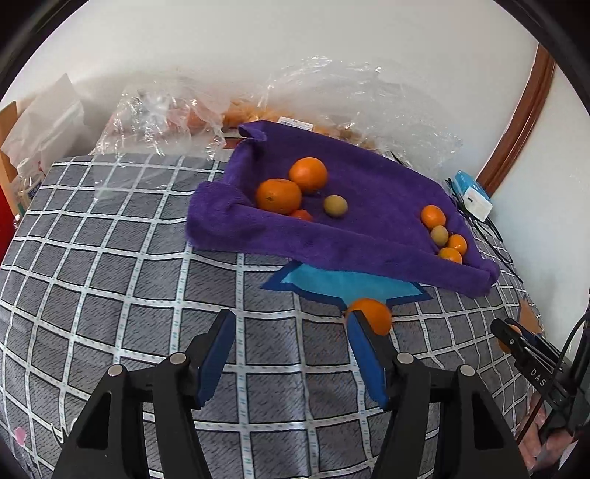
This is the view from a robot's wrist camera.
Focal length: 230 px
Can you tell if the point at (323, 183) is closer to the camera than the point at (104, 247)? No
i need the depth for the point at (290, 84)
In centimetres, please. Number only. 30.8
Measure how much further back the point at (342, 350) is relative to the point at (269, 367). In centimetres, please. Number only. 2.2
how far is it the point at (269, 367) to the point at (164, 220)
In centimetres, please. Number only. 15.1
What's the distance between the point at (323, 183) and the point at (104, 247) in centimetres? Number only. 22.2
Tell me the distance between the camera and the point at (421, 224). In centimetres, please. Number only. 27.4
